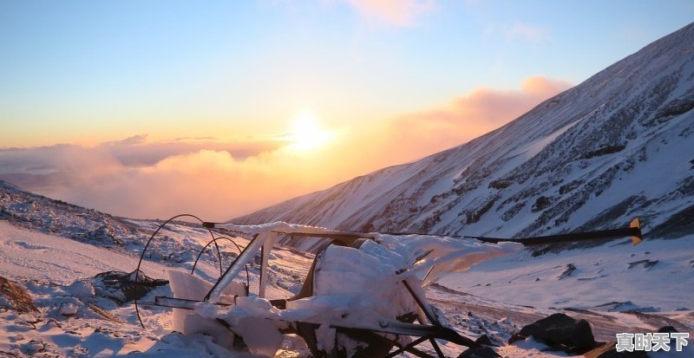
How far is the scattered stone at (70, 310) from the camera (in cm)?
820.3
